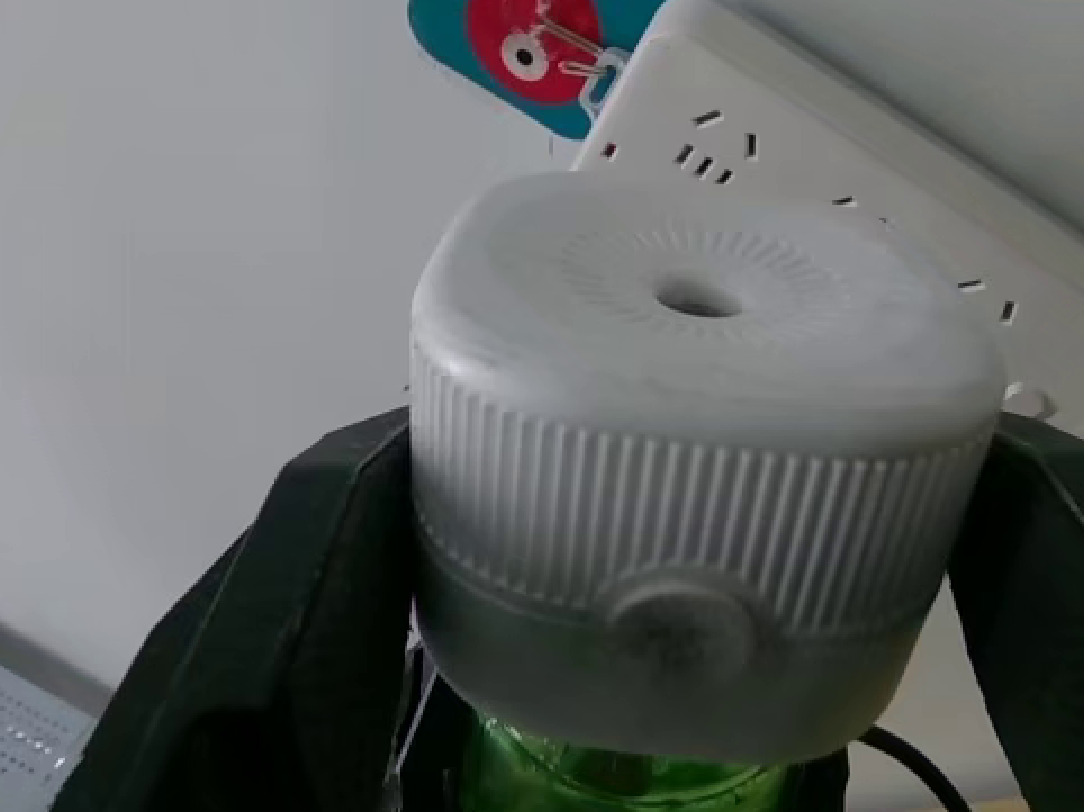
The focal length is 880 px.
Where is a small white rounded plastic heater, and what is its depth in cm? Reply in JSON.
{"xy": [705, 408], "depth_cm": 6.7}
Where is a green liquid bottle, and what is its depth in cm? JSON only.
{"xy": [556, 810], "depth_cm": 9.5}
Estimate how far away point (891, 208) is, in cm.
22.0
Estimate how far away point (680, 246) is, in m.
0.097
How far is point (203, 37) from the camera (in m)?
0.287
